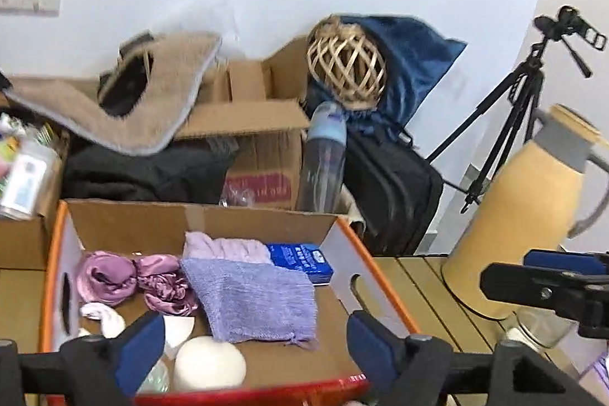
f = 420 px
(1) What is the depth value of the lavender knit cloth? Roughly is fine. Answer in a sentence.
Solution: From the viewpoint of this photo, the lavender knit cloth is 0.38 m away.
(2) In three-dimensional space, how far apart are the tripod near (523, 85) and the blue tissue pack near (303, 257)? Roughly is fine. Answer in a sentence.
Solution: The estimated distance from the blue tissue pack near (303, 257) to the tripod near (523, 85) is 0.84 m.
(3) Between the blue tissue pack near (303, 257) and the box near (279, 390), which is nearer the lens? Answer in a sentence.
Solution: Of the box near (279, 390) and the blue tissue pack near (303, 257), the camera is closer to the box.
